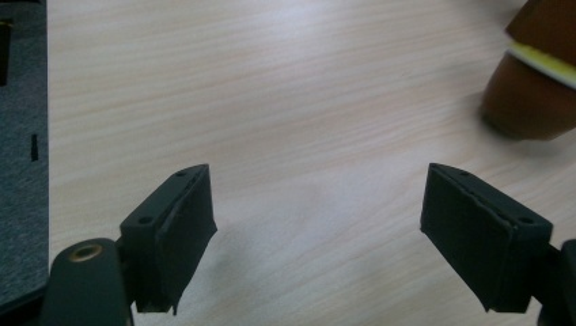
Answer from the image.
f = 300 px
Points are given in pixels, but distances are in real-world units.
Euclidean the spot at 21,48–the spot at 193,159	129 cm
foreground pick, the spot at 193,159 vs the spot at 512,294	the spot at 512,294
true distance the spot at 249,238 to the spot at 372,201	6 cm
